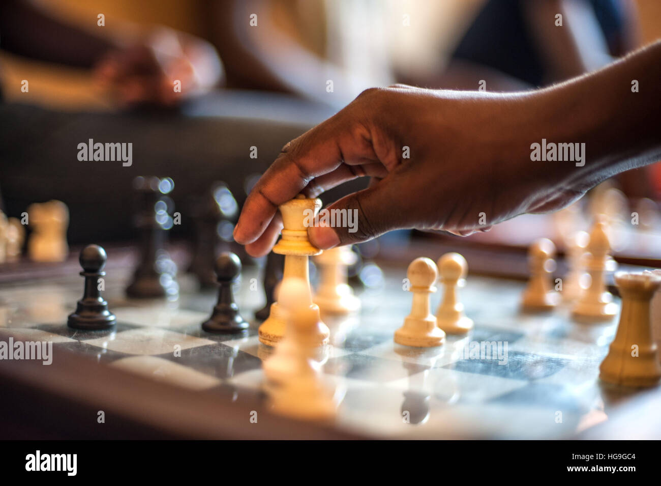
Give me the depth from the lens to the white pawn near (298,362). approx. 32.4 cm
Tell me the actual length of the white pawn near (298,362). approx. 4.9 cm
